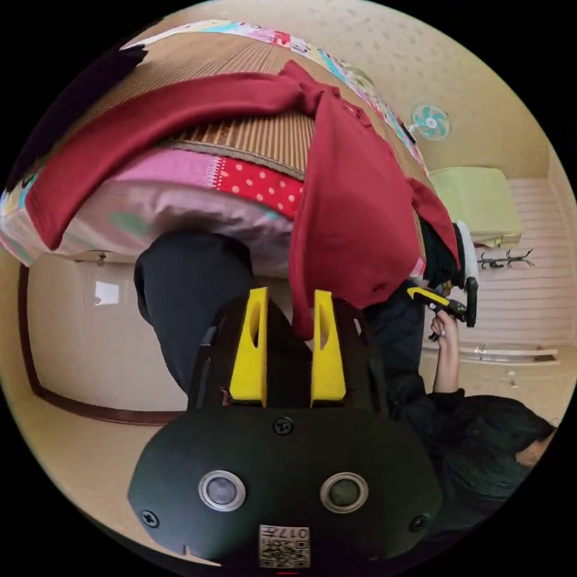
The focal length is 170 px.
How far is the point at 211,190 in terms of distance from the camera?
198 mm

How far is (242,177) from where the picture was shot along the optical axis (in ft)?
0.696

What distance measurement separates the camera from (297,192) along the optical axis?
0.265 m

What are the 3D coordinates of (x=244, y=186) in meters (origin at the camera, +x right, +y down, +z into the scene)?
(-0.069, -0.162, 0.218)

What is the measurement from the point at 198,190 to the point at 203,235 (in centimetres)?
9.9

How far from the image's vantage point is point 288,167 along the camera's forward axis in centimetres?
24.1

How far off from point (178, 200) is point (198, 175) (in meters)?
0.048

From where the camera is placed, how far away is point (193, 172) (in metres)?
0.175

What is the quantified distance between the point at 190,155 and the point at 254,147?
0.333ft

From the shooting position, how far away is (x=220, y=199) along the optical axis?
0.216m

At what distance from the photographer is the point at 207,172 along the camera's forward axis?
0.607 feet

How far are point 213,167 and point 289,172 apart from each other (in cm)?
12.5

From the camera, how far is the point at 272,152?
0.224 metres

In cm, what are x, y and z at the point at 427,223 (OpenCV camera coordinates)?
(71.7, -36.8, 66.5)

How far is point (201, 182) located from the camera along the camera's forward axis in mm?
186

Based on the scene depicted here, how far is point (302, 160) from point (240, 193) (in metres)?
0.146

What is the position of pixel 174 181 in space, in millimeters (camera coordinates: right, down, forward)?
(-157, -152, 166)
